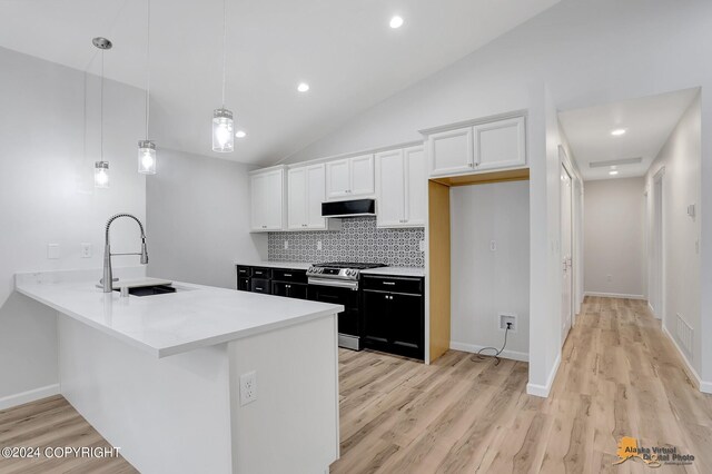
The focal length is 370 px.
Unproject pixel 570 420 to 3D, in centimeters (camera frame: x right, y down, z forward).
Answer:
(143, 123, 249)

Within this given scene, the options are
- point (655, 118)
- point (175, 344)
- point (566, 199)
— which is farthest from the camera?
point (566, 199)

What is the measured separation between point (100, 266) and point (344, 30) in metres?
2.97

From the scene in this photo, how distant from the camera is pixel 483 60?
155 inches

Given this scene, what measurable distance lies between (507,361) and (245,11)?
387 centimetres

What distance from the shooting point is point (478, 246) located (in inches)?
155

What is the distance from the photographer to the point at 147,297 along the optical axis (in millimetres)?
2225

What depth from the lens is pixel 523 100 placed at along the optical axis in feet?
12.2

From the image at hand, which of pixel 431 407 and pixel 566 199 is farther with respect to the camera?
pixel 566 199

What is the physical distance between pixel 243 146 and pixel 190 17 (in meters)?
2.24

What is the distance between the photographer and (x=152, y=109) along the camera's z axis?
3.82 meters

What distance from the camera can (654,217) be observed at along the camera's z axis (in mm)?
5672

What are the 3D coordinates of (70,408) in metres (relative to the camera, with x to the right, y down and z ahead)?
(-2.12, 1.27, 2.76)

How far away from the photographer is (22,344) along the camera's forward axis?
2869mm

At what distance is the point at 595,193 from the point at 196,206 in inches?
296

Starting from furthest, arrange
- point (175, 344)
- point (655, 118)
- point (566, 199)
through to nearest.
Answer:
point (566, 199)
point (655, 118)
point (175, 344)

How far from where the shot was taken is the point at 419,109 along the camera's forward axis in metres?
4.32

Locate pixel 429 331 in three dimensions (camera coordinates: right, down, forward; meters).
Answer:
(0.72, 0.91, 3.60)

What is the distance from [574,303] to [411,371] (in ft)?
11.2

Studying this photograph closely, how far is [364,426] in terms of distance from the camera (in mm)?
2430

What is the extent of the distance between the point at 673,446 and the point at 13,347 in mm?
4519

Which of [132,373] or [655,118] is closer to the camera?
[132,373]

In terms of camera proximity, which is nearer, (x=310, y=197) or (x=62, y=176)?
(x=62, y=176)
